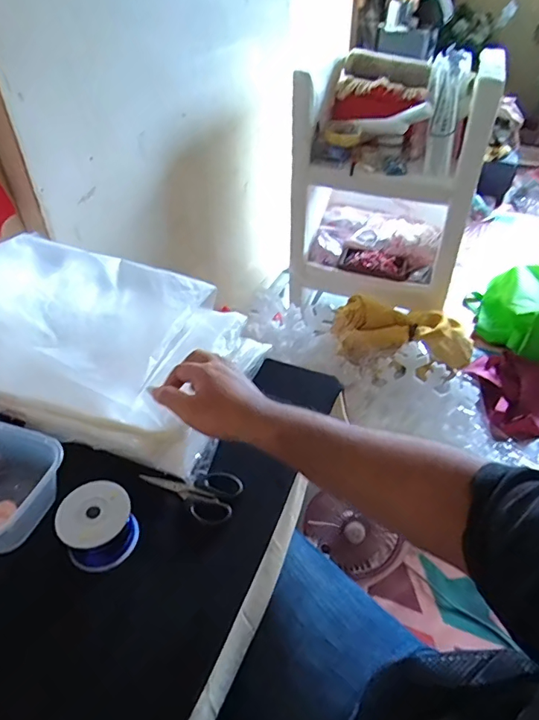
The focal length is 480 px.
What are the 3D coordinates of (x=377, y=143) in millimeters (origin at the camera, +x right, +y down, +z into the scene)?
(289, -576, 1277)

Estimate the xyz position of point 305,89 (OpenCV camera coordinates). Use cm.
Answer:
(8.8, -66.2, 117.2)

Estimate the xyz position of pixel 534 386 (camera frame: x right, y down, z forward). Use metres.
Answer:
(0.770, 0.077, 1.390)

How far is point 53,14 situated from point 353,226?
3.458 feet

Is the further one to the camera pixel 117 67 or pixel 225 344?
pixel 117 67

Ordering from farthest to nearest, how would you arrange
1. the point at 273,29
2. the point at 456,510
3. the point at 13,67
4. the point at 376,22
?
the point at 376,22 > the point at 273,29 > the point at 13,67 > the point at 456,510

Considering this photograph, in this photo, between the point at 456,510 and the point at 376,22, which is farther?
the point at 376,22

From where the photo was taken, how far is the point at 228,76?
4.206 ft

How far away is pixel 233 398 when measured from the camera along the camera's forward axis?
0.466 m

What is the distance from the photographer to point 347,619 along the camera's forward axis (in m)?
0.508

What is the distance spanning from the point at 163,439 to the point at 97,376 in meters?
0.119

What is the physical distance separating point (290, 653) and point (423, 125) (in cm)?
123.2

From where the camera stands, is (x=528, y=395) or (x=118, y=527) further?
(x=528, y=395)

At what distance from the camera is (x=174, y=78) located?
986mm

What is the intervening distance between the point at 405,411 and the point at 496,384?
13.85 inches

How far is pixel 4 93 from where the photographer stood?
640mm

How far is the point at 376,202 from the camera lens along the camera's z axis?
163.9 cm

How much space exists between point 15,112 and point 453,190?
41.49 inches

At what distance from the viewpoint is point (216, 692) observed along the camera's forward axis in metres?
0.457

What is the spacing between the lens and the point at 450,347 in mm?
1231

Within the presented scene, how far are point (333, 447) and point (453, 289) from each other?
2.111 metres

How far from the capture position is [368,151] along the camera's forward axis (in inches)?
50.88

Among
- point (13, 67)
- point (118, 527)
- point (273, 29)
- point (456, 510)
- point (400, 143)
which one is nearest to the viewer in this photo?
point (456, 510)
